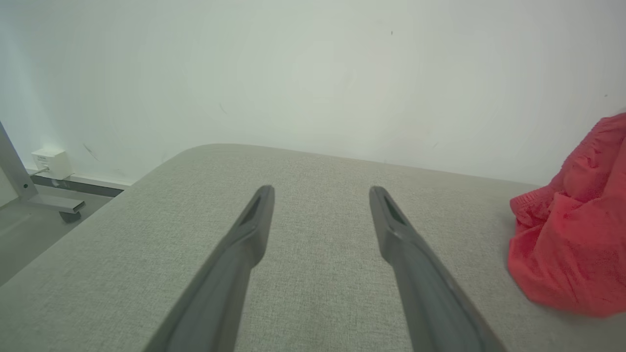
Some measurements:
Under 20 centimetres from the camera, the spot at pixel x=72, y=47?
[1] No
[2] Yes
1

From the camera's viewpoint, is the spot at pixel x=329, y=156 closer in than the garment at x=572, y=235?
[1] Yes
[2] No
2

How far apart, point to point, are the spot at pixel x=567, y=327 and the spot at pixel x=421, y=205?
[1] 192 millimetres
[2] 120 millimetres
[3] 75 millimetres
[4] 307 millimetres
1

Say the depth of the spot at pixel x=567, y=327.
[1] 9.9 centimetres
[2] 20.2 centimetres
2

